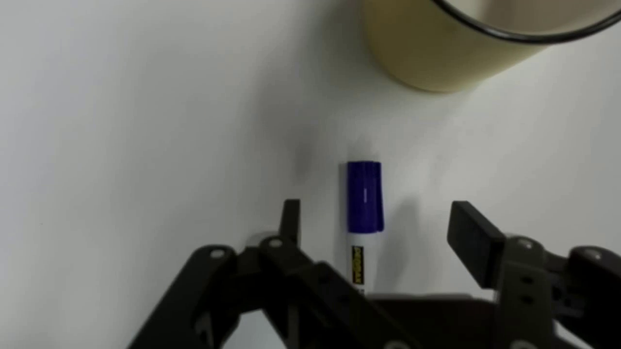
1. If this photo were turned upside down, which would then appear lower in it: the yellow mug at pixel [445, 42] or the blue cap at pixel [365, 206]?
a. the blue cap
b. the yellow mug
b
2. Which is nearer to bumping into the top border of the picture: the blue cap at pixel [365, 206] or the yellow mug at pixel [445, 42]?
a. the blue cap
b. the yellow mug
b
